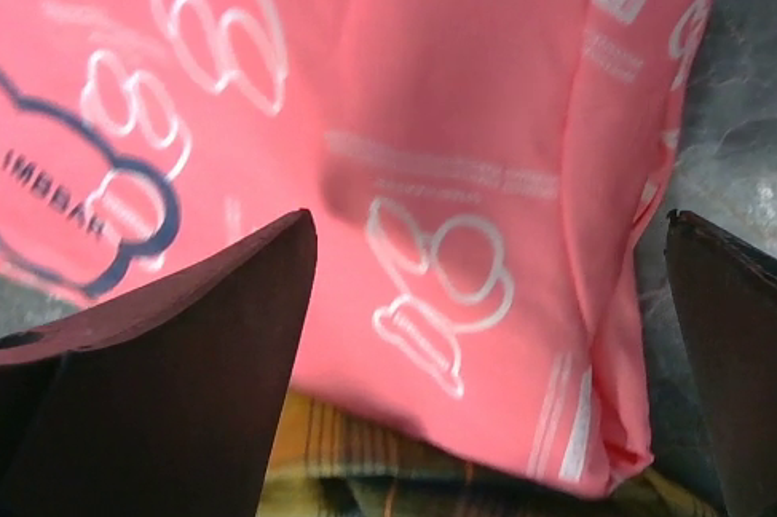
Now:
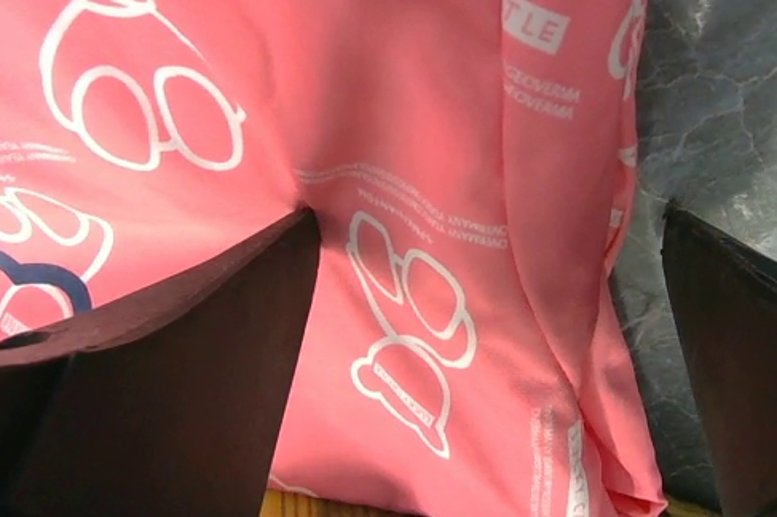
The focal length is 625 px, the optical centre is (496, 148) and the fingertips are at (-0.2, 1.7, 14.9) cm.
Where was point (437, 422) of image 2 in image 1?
[453, 367]
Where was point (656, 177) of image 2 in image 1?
[694, 166]
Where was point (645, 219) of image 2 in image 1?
[677, 203]
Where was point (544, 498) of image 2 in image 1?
[548, 434]
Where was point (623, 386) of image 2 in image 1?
[630, 345]
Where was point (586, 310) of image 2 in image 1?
[612, 267]
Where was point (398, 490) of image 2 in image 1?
[408, 421]
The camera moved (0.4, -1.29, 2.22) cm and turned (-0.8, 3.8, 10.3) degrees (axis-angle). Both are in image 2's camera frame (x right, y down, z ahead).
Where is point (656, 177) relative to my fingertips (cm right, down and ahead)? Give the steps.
Match in image 1: (694, 166)
Lens distortion: small
Without the rotation = (694, 166) rotated by (0.8, -3.8, -10.3) degrees = (649, 126)
Disparity in y = 126 - 177 = -51 px
Pixels from centre = 126 - 148 = -22 px
Depth = (focal length * move down - pixels from centre * move ahead) / disparity = (625 * (-1.29) - (-22) * 2.22) / (-51) = (-806.25 - (-48.84)) / (-51) = -757.41 / (-51) = 14.9 cm
Right of the camera = (x - centre x) * depth / focal length = (656 - 496) * 14.9 / 625 = 3.8 cm
Down from the camera = (y - centre y) * depth / focal length = (177 - 148) * 14.9 / 625 = 0.7 cm
Offset = (right, down, depth) - fingertips = (3.8, 0.7, 14.9) - (-0.2, 1.7, 14.9) = (4.0, -1.0, 0.0) cm
Between the fingers? maybe
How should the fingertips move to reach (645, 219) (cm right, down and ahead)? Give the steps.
Match in image 1: (677, 203)
Lens distortion: small
Without the rotation = (677, 203) rotated by (0.8, -3.8, -10.3) degrees = (639, 164)
Disparity in y = 164 - 219 = -55 px
Pixels from centre = 164 - 148 = 16 px
Depth = (focal length * move down - pixels from centre * move ahead) / disparity = (625 * (-1.29) - 16 * 2.22) / (-55) = (-806.25 - 35.52) / (-55) = -841.77 / (-55) = 15.3 cm
Right of the camera = (x - centre x) * depth / focal length = (645 - 496) * 15.3 / 625 = 3.6 cm
Down from the camera = (y - centre y) * depth / focal length = (219 - 148) * 15.3 / 625 = 1.7 cm
Offset = (right, down, depth) - fingertips = (3.6, 1.7, 15.3) - (-0.2, 1.7, 14.9) = (3.8, 0.0, 0.4) cm
Between the fingers? maybe
